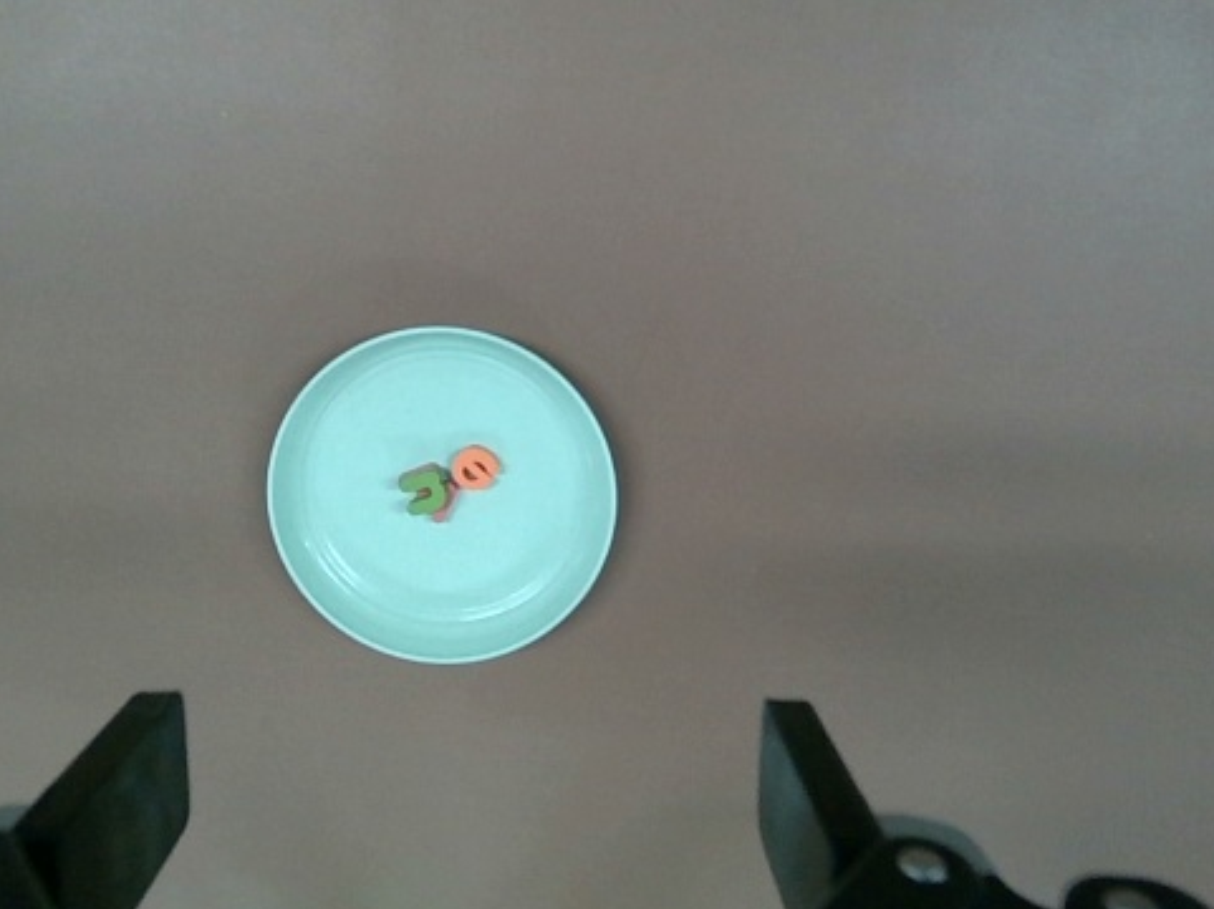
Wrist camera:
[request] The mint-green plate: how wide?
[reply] 7.8 inches.
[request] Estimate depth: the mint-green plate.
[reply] 23.1 inches.
